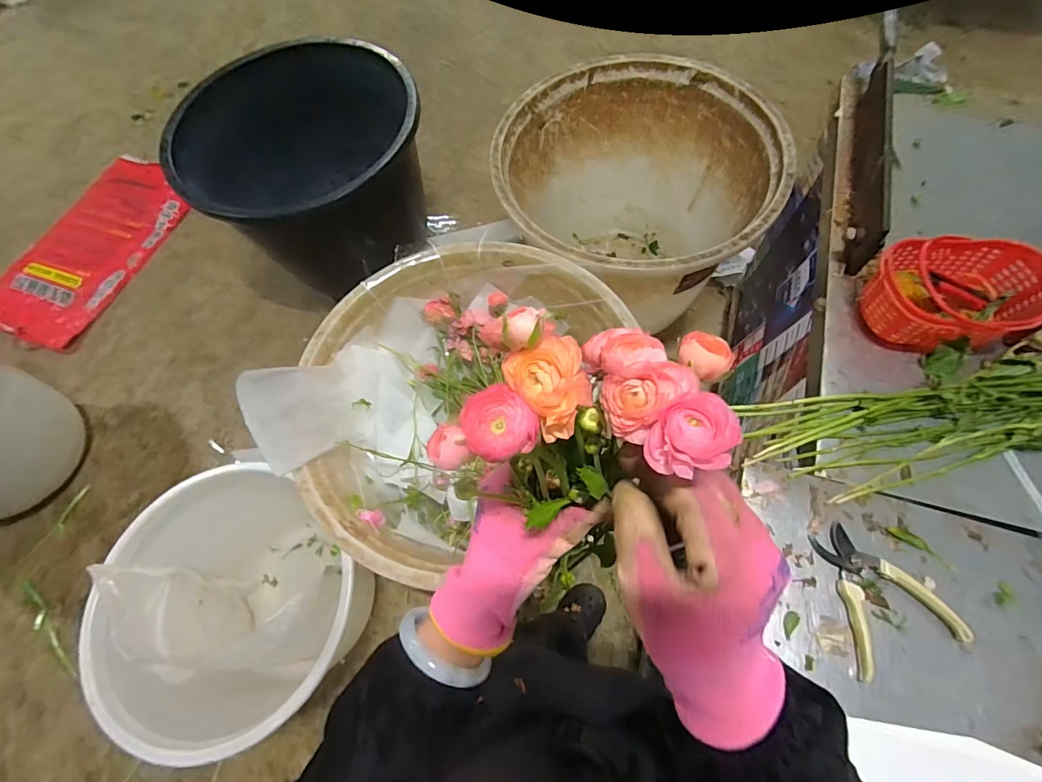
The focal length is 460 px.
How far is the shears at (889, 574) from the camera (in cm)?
53.3
